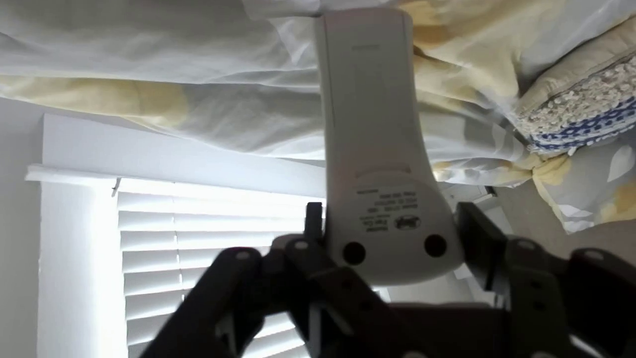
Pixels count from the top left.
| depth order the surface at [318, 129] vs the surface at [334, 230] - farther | surface at [318, 129] |
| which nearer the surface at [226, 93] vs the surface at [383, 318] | surface at [383, 318] |
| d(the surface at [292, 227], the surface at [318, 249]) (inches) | 38.7 |
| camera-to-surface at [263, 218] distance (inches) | 40.2 |
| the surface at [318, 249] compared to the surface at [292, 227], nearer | surface at [318, 249] |
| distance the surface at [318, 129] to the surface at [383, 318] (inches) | 22.2 |
